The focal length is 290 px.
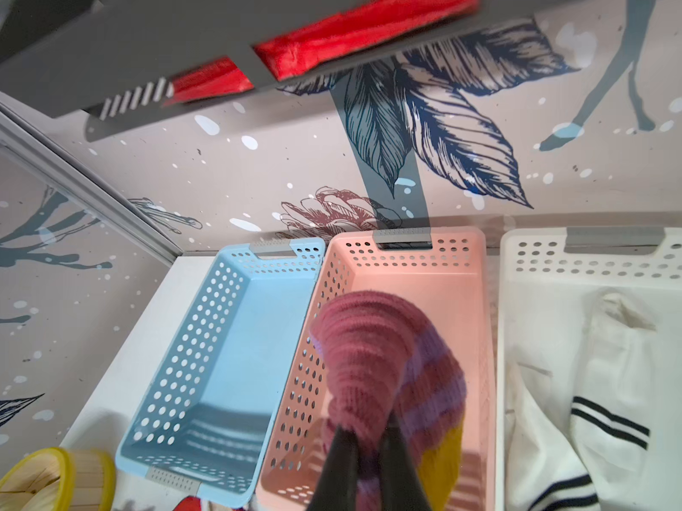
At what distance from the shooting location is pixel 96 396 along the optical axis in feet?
1.835

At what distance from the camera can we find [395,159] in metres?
0.384

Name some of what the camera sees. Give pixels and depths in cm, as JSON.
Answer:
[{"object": "striped white sock", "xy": [609, 424], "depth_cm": 24.3}]

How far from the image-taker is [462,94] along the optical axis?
299 millimetres

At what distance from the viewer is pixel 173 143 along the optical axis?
1.571ft

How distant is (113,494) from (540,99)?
717mm

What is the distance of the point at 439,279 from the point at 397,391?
336mm

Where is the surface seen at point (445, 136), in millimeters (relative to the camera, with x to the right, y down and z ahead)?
(128, -135, 340)

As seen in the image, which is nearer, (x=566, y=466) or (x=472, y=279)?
(x=566, y=466)

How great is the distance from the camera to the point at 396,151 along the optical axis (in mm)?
374

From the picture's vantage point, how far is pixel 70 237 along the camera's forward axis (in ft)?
1.958

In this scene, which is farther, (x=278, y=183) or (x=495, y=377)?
(x=278, y=183)

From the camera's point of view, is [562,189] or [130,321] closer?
[562,189]

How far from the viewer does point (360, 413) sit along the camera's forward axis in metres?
0.083

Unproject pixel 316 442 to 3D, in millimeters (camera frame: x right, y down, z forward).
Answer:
(-29, 213, 357)

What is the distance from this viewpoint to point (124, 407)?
518 mm

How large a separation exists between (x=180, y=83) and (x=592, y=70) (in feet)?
1.137

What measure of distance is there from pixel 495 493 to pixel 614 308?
0.734 feet
